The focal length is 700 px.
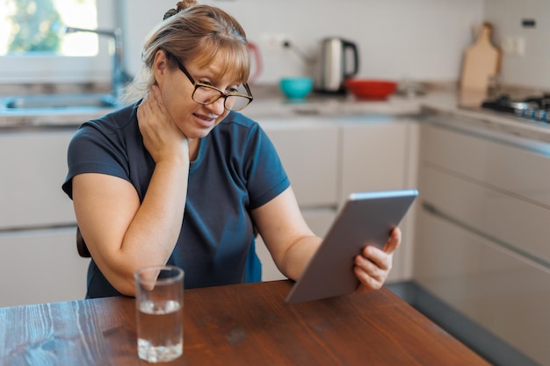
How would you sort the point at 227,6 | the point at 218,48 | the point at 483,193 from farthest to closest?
1. the point at 227,6
2. the point at 483,193
3. the point at 218,48

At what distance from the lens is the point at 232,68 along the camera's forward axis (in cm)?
135

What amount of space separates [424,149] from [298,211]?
4.77 ft

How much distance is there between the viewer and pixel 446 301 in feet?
9.07

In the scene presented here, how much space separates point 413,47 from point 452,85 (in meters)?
0.29

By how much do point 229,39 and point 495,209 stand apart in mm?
1406

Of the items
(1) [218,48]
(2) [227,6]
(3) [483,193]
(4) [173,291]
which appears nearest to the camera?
(4) [173,291]

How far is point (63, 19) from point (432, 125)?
161 cm

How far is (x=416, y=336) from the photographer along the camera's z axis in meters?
1.05

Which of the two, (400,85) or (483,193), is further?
(400,85)

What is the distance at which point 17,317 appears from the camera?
1103 mm

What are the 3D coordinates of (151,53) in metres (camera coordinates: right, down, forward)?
(-0.25, -0.26, 1.41)

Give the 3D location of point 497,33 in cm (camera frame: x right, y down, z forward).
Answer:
(107, -72, 335)

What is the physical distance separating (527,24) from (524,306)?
1413mm

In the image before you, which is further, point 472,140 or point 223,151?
point 472,140

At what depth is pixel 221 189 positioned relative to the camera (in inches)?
58.1

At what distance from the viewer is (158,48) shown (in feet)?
4.57

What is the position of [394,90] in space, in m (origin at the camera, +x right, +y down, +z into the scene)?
(0.54, -0.42, 3.14)

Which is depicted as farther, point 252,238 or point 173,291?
point 252,238

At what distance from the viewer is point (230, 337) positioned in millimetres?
1021

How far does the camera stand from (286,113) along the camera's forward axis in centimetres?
269

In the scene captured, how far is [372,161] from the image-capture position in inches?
111

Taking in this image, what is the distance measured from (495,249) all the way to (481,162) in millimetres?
310
